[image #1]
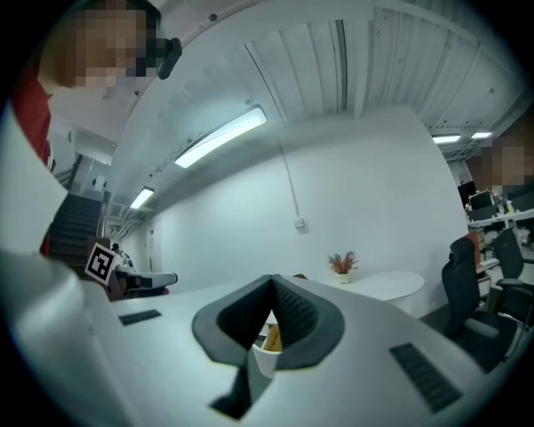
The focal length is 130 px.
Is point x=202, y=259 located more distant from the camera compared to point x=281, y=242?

yes

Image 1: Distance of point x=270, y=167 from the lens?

approximately 1.51 meters

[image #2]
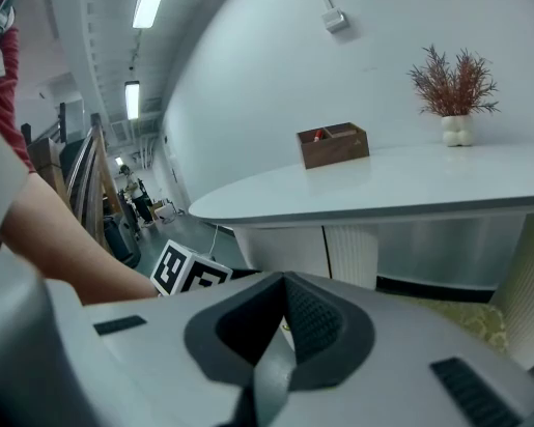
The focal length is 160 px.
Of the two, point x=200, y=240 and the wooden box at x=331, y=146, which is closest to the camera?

the wooden box at x=331, y=146

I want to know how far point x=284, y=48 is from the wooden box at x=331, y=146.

approximately 0.69 meters

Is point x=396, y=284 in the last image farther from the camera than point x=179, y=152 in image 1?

no

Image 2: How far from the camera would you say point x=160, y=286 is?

approximately 0.17 meters

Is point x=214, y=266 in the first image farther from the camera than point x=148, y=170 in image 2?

no

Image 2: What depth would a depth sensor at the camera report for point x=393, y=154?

approximately 0.31 meters

